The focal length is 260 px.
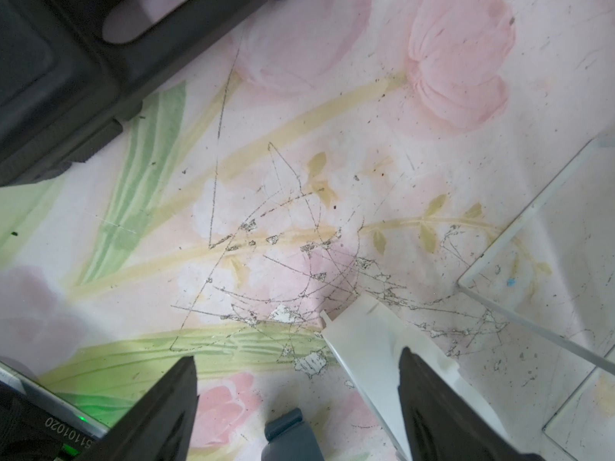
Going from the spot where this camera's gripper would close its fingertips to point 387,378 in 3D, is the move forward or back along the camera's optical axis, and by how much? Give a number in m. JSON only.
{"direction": "forward", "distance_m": 0.044}

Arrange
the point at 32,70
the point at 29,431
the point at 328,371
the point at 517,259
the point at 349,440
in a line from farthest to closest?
the point at 517,259
the point at 349,440
the point at 328,371
the point at 29,431
the point at 32,70

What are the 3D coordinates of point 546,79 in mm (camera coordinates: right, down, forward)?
(213, -127, 235)

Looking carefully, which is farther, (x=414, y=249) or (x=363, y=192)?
(x=414, y=249)

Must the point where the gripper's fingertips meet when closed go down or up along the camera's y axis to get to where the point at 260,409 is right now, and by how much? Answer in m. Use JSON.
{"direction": "down", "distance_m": 0.088}

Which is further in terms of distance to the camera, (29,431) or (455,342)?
(455,342)

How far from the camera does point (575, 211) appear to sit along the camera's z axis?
0.938 feet

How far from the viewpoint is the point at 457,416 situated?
0.068 meters

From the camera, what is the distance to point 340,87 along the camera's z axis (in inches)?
7.06

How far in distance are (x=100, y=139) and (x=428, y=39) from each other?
0.223m

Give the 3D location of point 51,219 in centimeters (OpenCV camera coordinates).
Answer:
(-14.7, -0.6, 14.3)

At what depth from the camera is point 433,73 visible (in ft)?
0.654

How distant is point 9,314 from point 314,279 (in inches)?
7.45

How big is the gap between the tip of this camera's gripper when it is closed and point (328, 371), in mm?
148

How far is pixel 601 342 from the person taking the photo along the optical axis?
35.8 centimetres

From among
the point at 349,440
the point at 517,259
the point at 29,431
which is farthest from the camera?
the point at 517,259

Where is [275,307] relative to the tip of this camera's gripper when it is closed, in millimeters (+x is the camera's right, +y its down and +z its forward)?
(-22, 6, 102)

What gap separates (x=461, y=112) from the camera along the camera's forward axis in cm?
21.5

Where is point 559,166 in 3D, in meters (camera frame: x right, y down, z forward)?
(0.249, -0.060, 0.263)

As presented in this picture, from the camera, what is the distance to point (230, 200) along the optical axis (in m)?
0.172

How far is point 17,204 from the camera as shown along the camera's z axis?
13.7 cm

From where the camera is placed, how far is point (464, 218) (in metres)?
0.239

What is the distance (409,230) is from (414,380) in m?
0.151

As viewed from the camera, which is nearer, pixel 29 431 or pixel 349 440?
pixel 29 431

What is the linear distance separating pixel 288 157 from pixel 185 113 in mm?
68

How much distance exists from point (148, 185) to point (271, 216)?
0.257 ft

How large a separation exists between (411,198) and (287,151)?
11.0 cm
